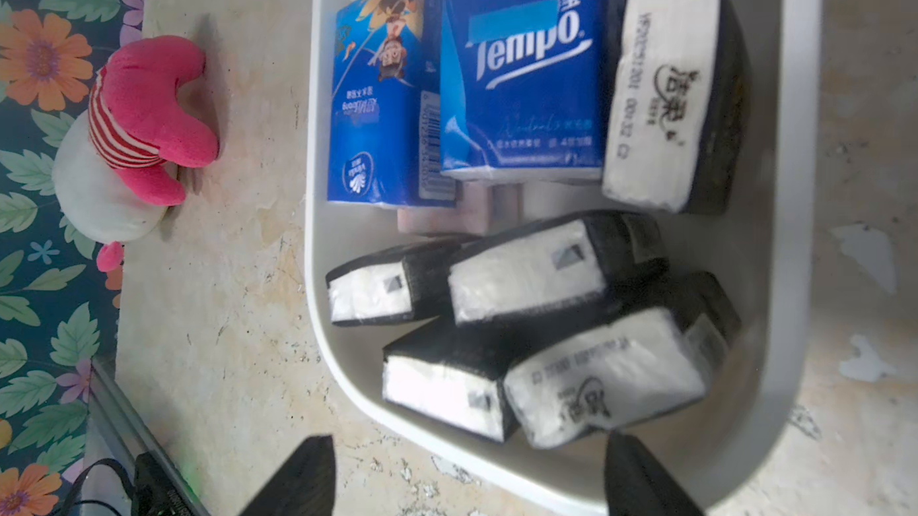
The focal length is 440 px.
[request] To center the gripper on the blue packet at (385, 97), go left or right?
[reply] With the gripper as reference, the blue packet at (385, 97) sits to the left.
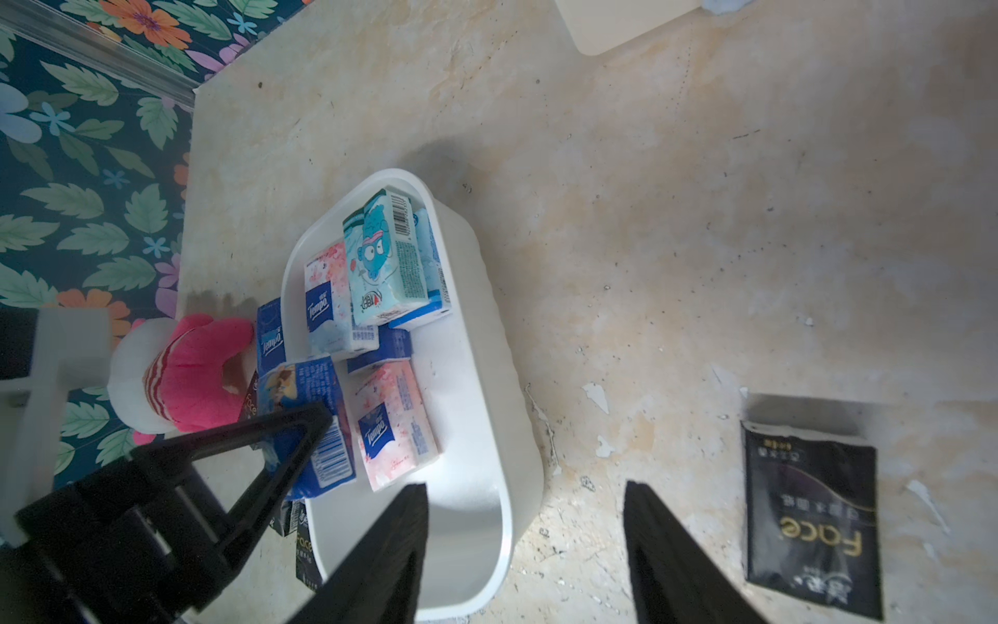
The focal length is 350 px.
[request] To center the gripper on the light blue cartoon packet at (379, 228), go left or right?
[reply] With the gripper as reference, the light blue cartoon packet at (379, 228) sits to the left.
